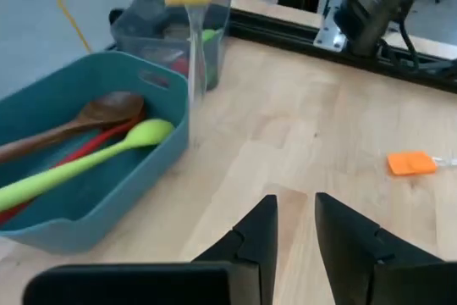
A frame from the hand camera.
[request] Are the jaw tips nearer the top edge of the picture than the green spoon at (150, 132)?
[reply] no
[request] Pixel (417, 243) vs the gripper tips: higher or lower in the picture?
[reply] lower
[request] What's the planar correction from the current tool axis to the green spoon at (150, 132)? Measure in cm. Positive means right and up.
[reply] [-14.4, -2.6]
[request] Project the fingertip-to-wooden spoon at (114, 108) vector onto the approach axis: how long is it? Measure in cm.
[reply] 21.8
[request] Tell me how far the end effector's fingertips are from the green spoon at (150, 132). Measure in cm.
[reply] 24.8
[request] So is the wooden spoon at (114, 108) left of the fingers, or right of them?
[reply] left
